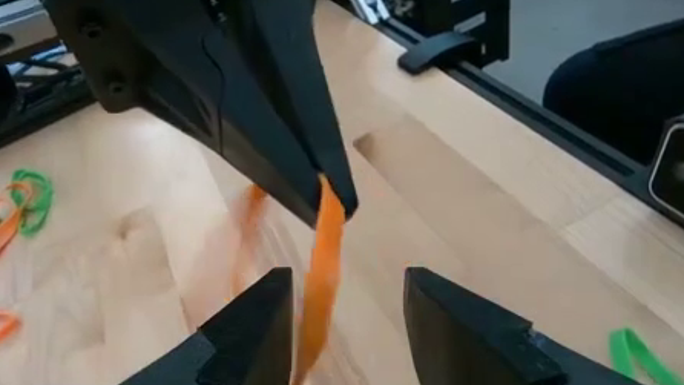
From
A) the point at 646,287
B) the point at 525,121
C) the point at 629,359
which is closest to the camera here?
the point at 629,359

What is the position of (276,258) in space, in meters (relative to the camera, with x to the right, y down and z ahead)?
(-0.037, 0.038, 0.281)

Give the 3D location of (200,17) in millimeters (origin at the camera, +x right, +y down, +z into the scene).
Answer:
(-32, -39, 111)

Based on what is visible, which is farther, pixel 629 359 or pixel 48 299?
pixel 48 299

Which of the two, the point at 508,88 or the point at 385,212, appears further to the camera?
the point at 508,88

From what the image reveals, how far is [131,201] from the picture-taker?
1.160ft

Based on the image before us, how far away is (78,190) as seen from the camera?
0.380 meters

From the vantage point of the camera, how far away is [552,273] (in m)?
0.234

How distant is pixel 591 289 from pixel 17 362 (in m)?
0.305

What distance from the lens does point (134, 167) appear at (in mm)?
384

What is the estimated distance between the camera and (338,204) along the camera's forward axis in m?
0.113

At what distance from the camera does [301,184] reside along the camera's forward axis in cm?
11.3

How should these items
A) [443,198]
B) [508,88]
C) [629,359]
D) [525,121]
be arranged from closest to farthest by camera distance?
[629,359] < [443,198] < [525,121] < [508,88]

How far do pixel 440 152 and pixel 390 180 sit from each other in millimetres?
37

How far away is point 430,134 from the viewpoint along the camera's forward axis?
327 mm

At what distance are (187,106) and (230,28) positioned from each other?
2.4 cm

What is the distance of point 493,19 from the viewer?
2.057 feet

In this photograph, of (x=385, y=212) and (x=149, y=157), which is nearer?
(x=385, y=212)

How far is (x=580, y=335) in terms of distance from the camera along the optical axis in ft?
0.691

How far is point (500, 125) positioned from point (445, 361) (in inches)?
10.01

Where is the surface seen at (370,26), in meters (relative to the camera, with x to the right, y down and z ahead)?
(0.025, -0.148, 0.452)

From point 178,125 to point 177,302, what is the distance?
0.164 m

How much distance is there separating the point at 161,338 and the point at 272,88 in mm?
191
